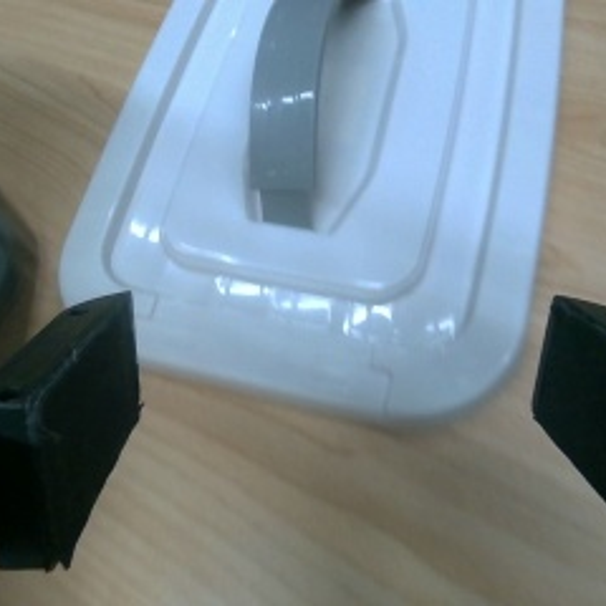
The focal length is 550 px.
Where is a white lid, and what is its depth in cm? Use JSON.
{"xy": [354, 316], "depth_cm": 19.4}
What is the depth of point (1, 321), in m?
0.21
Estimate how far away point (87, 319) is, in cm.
8.9
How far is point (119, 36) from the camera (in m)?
0.27
